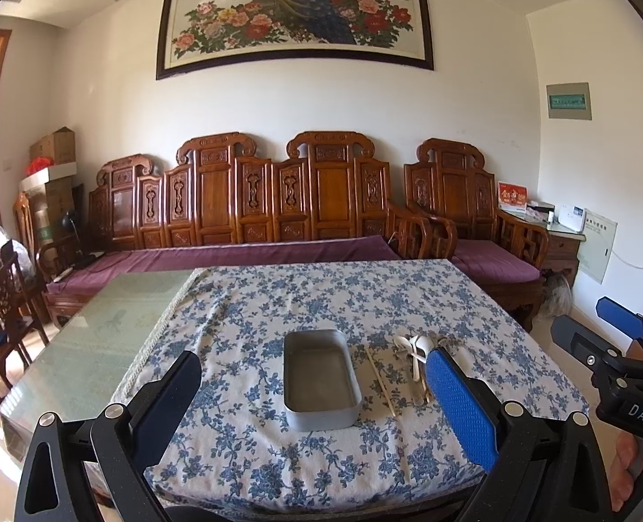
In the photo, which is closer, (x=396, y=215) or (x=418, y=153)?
(x=396, y=215)

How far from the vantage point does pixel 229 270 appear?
0.961 m

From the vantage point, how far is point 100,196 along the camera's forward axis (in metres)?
1.494

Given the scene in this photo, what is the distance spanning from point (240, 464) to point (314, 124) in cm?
167.5

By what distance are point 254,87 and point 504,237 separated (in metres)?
1.864

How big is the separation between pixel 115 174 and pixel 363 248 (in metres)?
1.745

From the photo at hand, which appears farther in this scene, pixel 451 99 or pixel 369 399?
pixel 451 99

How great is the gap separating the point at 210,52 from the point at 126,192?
3.575ft

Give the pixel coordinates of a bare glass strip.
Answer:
[102, 328]

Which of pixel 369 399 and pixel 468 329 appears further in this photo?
pixel 468 329

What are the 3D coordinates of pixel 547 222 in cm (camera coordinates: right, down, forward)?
(160.7, -29.7, 147.6)

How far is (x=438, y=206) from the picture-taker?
1648 millimetres

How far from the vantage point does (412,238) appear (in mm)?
1256

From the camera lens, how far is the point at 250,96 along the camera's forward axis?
57.29 inches

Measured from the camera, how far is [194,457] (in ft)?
1.033

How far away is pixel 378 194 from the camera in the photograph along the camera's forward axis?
162.4 centimetres

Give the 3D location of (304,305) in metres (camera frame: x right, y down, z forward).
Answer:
(-0.047, 0.121, 0.747)

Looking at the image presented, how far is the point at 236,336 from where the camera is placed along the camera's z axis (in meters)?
0.616
